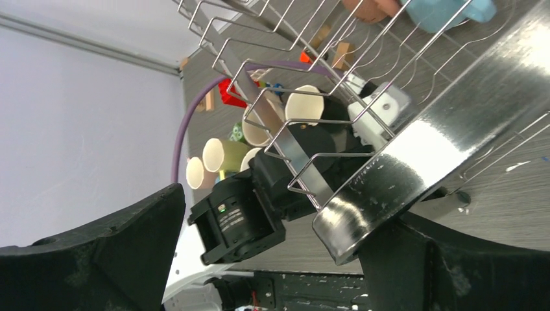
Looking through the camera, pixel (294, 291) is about 24.9 inches away.
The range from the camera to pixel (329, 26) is 22.9 inches.
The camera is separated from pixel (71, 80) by 32.4 inches.
